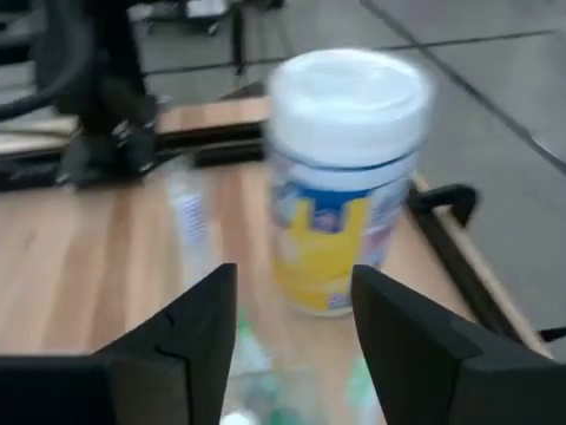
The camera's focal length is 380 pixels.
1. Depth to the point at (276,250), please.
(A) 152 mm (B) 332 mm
B
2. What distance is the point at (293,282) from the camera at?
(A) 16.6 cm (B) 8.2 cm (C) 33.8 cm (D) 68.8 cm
C
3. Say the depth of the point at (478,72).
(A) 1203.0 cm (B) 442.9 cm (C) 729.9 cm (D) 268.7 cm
D
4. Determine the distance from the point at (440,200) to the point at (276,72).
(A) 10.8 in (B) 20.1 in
A
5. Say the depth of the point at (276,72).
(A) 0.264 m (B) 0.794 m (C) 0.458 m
A
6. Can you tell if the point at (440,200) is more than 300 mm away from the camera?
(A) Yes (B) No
A
